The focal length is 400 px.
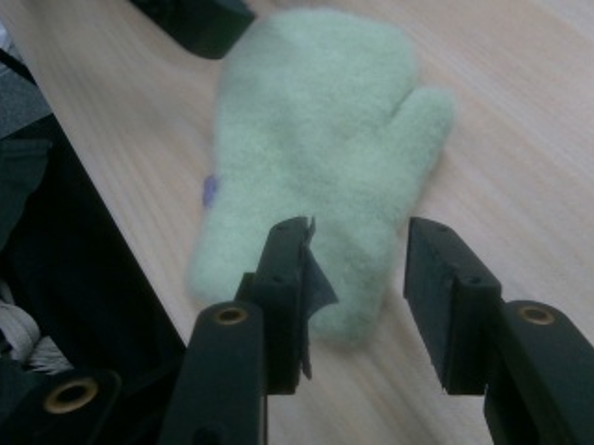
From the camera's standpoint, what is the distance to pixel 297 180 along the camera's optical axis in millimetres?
131

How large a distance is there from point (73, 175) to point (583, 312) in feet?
0.881

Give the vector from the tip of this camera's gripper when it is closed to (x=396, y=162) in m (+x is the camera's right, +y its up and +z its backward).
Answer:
(0.018, 0.027, -0.023)

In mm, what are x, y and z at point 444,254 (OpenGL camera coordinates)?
(29, -6, -77)

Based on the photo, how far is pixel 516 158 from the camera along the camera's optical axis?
5.43 inches

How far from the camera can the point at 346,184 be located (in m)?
0.127

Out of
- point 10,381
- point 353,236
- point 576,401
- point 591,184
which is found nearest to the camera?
point 576,401

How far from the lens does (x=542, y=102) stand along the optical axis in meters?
0.145

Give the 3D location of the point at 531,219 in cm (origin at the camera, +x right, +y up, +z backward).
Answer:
(7.8, 0.1, -12.8)

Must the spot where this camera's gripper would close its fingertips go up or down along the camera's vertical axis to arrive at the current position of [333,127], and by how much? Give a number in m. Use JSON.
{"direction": "up", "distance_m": 0.041}

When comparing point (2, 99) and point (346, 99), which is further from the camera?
point (2, 99)

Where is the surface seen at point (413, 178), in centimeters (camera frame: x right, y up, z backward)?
(3.9, 1.5, -13.4)

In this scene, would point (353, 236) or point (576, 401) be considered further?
point (353, 236)

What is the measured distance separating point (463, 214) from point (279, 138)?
0.229 feet

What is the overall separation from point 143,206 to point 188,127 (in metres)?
0.037

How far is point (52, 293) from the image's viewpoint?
0.231 meters

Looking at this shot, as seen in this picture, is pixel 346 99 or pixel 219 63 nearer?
pixel 346 99

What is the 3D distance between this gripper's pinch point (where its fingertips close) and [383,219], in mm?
12

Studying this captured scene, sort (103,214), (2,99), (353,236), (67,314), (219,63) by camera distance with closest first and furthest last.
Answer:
1. (353,236)
2. (219,63)
3. (67,314)
4. (103,214)
5. (2,99)

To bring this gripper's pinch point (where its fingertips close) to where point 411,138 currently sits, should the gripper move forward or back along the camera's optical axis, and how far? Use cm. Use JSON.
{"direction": "forward", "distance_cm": 2.6}

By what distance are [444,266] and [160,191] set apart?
0.372 ft

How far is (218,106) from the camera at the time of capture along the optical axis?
6.30 inches

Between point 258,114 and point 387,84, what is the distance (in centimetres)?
4.8

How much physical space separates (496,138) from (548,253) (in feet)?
0.148

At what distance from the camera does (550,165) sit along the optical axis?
13.5cm

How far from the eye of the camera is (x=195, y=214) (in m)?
0.148

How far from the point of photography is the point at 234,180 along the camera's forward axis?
142 millimetres
